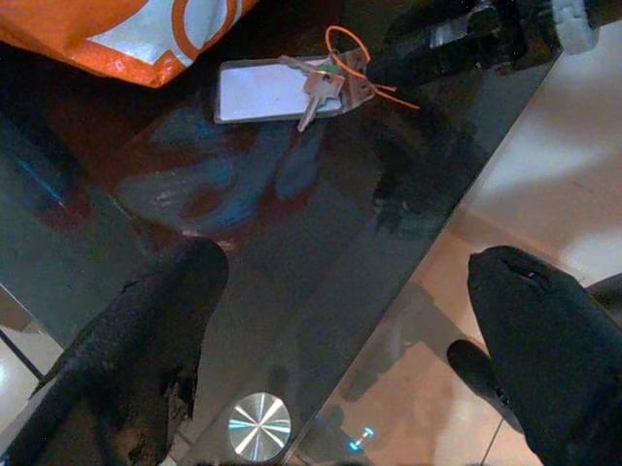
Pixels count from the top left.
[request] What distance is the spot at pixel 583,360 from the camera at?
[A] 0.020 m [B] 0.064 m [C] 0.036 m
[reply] [B] 0.064 m
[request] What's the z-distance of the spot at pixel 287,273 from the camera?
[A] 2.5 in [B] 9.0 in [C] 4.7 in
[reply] [B] 9.0 in
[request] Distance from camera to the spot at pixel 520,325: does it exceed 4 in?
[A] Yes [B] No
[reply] [B] No
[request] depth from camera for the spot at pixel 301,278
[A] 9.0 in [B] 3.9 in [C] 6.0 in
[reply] [A] 9.0 in
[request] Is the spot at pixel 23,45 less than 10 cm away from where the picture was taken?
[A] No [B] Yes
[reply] [A] No
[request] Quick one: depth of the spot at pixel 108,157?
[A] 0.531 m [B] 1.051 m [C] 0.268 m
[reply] [C] 0.268 m
